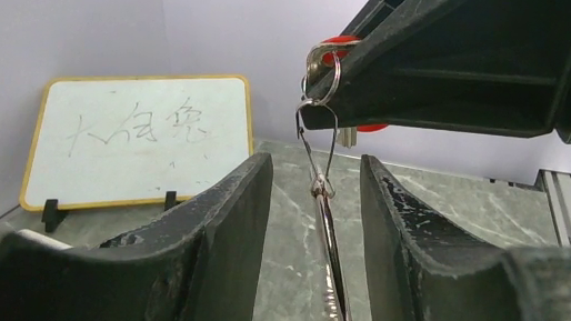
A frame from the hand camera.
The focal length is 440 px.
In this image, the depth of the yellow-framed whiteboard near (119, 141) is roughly 617 mm.
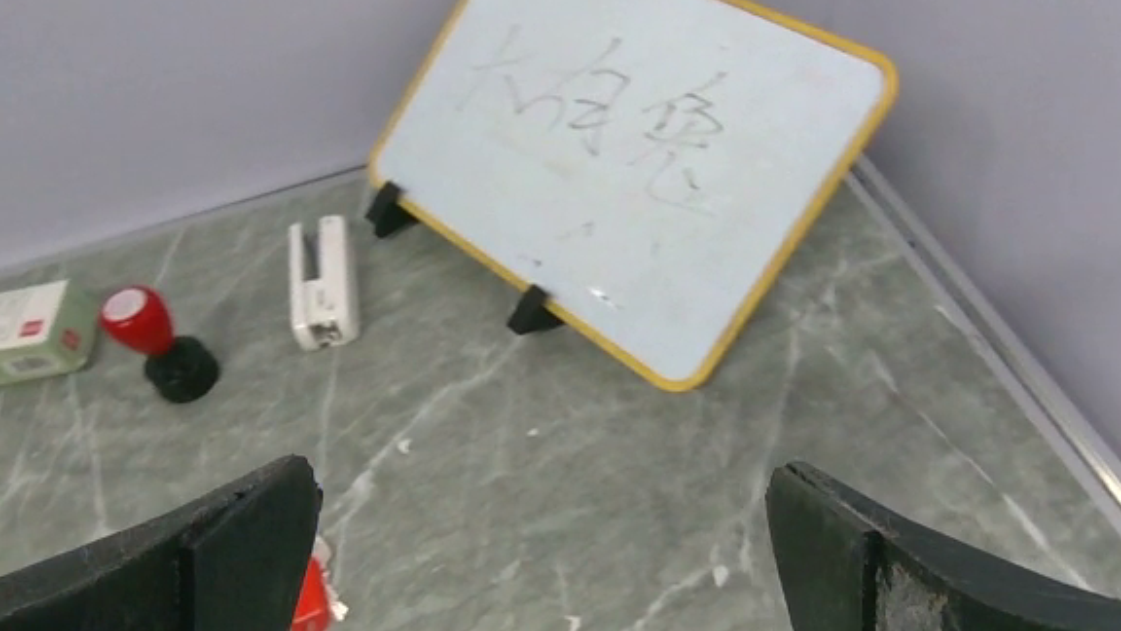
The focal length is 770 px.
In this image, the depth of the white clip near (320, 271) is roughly 508 mm.
